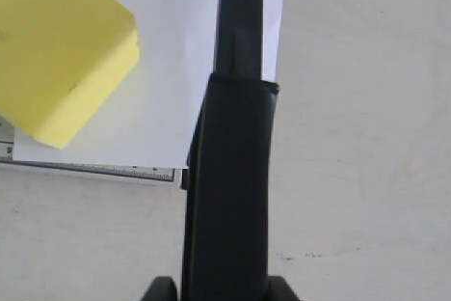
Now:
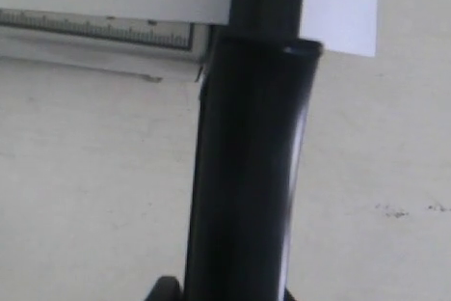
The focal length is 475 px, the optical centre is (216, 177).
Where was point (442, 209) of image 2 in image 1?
[313, 256]
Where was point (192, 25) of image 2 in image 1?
[174, 169]
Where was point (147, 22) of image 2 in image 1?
[153, 169]
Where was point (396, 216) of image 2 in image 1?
[287, 259]
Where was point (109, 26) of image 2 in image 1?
[134, 171]
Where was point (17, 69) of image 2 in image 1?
[77, 180]
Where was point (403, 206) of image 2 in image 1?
[291, 254]
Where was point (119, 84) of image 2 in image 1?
[132, 187]
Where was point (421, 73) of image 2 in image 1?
[299, 180]
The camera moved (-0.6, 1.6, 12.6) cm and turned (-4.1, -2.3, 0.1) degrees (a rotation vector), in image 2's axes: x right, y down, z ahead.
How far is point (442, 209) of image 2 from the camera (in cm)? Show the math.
In image 1: (313, 256)
Lens distortion: small
Corrected for the turn = (313, 256) rotated by (4.1, 2.3, -0.1) degrees = (332, 222)
Shift in x = 332 - 442 = -110 px
Pixels from centre = 332 - 216 = 116 px
Depth = (focal length · move right - pixels from centre · move ahead) / shift = (475 · (-0.6) - 116 · 12.6) / (-110) = (-285 - 1461.6) / (-110) = -1746.6 / (-110) = 15.9 cm
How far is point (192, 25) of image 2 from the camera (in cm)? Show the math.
In image 1: (174, 169)
Lens distortion: small
Corrected for the turn = (174, 169) rotated by (4.1, 2.3, -0.1) degrees = (193, 135)
Shift in y = 135 - 25 = 110 px
Pixels from centre = 135 - 177 = -42 px
Depth = (focal length · move down - pixels from centre · move ahead) / shift = (475 · 1.6 - (-42) · 12.6) / 110 = (760 - (-529.2)) / 110 = 1289.2 / 110 = 11.7 cm
